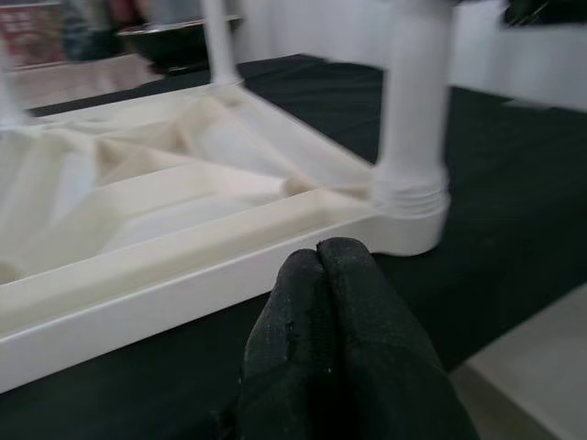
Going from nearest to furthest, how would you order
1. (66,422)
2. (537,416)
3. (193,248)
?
(66,422)
(193,248)
(537,416)

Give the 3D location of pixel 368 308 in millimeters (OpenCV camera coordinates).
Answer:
(12, 17, 67)

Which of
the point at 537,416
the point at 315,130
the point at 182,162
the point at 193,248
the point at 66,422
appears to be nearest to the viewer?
the point at 66,422

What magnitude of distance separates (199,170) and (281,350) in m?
0.33

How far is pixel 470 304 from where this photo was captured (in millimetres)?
277

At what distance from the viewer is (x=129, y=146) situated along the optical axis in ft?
1.47

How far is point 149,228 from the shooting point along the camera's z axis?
33.0 cm

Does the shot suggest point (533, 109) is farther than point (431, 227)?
Yes

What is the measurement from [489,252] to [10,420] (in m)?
0.32

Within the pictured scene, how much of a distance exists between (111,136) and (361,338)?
496 millimetres

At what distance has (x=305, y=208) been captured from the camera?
29.0 centimetres

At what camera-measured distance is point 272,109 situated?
1.630 feet

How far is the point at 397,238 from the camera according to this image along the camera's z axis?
0.899 feet

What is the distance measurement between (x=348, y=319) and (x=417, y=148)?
0.663ft

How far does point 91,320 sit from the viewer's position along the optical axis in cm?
20.8

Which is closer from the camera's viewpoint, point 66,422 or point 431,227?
point 66,422

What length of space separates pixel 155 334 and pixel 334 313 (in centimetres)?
19.4

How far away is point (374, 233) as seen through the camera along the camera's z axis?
0.28 metres

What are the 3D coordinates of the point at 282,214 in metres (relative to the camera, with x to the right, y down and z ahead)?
(-0.012, -0.002, 0.285)

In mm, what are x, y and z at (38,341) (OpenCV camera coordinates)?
(-141, 68, 201)

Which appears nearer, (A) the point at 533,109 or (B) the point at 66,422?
(B) the point at 66,422

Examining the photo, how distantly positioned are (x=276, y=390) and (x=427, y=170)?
8.63 inches

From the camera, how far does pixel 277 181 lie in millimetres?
327
